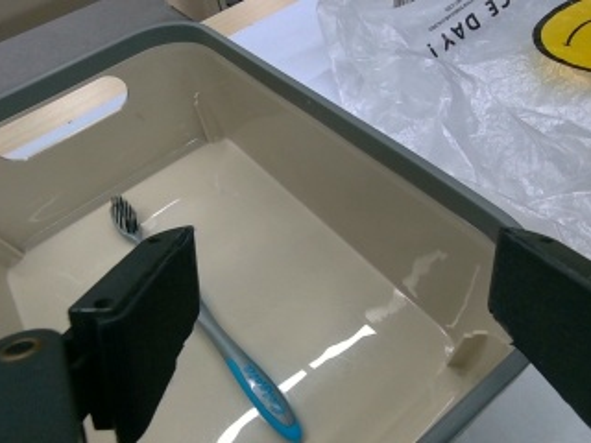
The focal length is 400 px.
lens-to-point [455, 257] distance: 0.157 m
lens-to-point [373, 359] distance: 0.192 m
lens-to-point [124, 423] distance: 0.069 m
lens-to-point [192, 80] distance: 0.271 m
